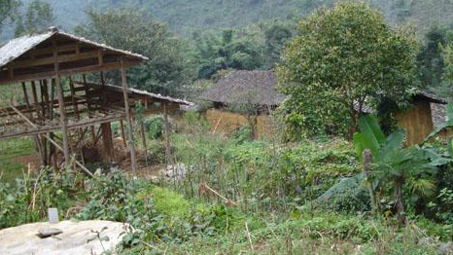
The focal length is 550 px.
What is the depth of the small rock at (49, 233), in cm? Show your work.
Edges: (36, 234), (62, 230)
Actual size ≈ 31.4 cm
Apparent size = √((62 - 36)² + (234 - 230)²) = 26 px
Depth = focal length · actual size / apparent size = 550 · 31.4 / 26 = 664.2 cm
